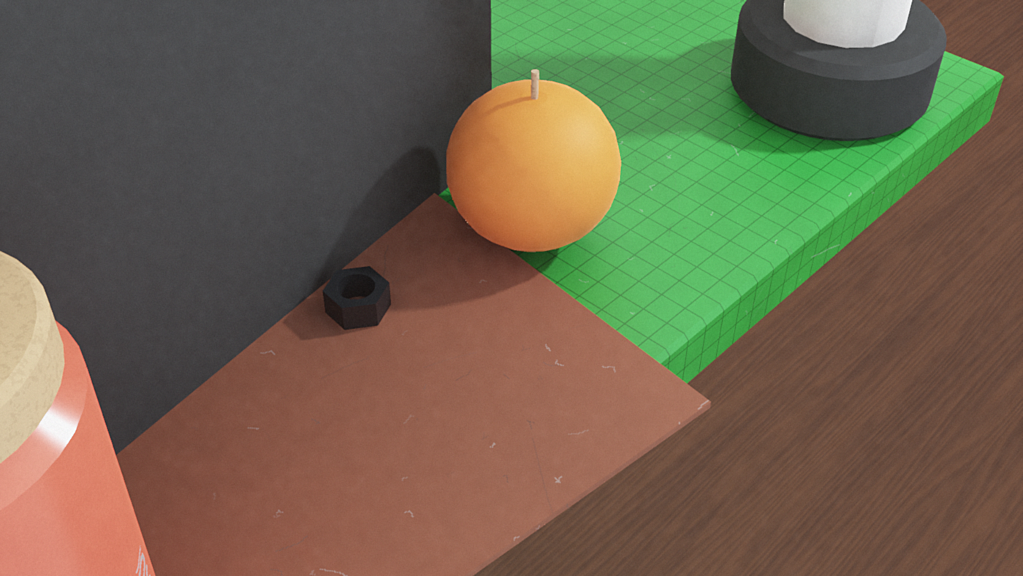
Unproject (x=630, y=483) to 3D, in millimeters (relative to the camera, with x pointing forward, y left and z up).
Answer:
(1400, -140, -229)

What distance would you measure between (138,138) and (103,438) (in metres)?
0.096

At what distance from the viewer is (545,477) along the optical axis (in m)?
0.350

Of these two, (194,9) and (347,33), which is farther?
(347,33)

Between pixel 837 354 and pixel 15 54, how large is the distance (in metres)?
1.405

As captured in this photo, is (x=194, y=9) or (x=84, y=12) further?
(x=194, y=9)

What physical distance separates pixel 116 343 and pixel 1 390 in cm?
12.6

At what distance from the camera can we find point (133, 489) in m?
0.346

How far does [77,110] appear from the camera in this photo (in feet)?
0.961

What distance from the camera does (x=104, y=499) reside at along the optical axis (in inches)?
9.78

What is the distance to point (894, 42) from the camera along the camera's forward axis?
0.474 metres

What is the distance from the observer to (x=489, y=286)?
1.353 ft

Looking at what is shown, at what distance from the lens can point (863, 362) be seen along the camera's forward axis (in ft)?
5.087

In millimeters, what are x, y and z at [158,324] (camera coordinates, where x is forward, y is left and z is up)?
(349, 103, -11)

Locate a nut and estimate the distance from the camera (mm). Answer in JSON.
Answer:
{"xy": [356, 287], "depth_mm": 406}

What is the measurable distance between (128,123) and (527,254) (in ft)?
0.535

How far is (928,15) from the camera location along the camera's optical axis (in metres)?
0.490

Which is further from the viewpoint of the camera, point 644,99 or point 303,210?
point 644,99
